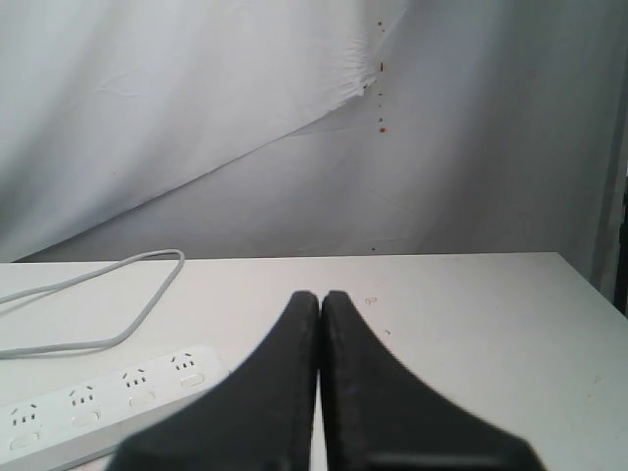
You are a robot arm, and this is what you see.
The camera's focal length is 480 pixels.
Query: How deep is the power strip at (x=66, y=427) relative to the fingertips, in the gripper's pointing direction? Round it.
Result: Roughly 19 cm
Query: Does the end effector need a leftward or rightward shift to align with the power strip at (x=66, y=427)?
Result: Left
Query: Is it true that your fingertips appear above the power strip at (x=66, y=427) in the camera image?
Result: Yes
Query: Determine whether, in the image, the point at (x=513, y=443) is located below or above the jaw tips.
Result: Below
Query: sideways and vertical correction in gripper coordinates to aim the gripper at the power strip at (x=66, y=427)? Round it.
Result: Left by 19 cm, down by 21 cm
